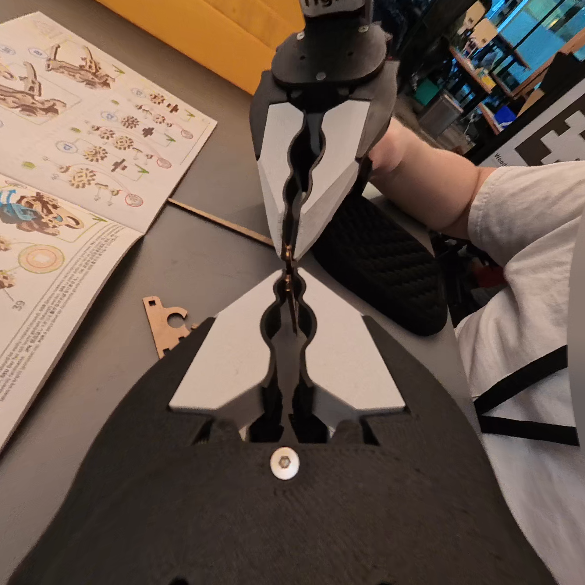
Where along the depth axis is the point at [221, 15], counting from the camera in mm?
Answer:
231
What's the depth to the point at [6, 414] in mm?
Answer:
94
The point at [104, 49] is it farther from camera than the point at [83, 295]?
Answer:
yep
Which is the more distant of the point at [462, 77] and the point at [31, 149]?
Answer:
point at [462, 77]
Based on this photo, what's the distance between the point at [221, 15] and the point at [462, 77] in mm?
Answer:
4989
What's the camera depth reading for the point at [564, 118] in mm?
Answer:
472
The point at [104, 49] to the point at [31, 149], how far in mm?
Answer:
138
